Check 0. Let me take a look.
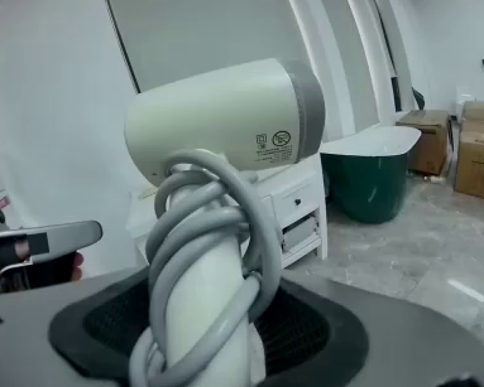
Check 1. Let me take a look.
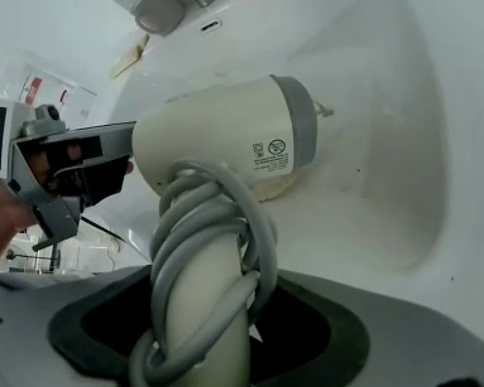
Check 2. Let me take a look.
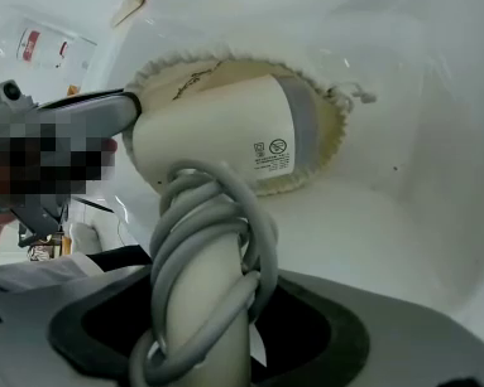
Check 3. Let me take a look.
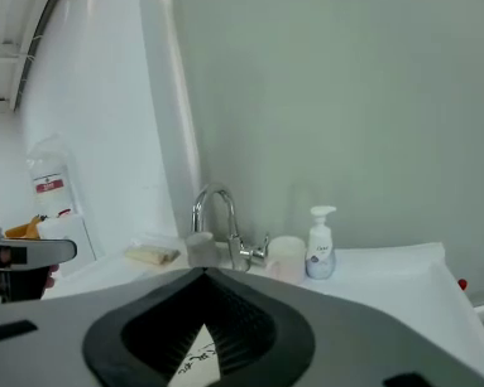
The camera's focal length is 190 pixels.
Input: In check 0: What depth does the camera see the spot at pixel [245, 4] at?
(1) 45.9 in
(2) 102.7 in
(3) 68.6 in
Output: (1) 45.9 in
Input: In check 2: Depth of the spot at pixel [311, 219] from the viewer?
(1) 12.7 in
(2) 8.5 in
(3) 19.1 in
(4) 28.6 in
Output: (2) 8.5 in
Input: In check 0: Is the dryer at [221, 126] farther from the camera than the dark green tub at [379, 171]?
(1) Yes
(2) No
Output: (2) No
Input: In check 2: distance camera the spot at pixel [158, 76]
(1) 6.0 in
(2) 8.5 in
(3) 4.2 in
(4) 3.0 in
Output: (3) 4.2 in
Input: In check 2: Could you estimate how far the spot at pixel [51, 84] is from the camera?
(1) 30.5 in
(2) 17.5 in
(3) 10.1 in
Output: (1) 30.5 in
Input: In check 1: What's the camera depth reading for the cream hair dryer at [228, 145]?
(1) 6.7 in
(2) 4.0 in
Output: (2) 4.0 in
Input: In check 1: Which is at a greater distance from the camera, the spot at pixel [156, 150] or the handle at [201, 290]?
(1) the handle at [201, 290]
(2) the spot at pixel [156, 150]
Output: (2) the spot at pixel [156, 150]
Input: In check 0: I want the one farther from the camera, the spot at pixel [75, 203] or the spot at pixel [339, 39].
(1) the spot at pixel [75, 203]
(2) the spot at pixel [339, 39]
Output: (2) the spot at pixel [339, 39]
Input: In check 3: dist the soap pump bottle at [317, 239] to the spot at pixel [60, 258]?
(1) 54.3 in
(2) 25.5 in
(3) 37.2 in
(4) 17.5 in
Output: (4) 17.5 in
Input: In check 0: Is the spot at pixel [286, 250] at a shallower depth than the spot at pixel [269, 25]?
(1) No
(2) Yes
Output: (2) Yes
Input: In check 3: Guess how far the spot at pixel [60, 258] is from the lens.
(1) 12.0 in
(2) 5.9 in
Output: (2) 5.9 in
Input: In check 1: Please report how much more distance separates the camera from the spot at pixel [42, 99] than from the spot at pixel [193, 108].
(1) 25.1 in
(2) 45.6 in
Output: (1) 25.1 in
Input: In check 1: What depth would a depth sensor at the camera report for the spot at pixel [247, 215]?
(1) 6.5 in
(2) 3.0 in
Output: (2) 3.0 in
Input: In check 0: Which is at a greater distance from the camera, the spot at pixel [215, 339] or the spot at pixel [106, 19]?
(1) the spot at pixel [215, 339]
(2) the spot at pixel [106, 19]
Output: (2) the spot at pixel [106, 19]
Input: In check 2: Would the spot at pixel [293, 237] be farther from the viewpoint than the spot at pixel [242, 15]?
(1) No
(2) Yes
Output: (1) No
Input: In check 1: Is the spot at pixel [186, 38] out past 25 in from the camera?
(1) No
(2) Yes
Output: (1) No
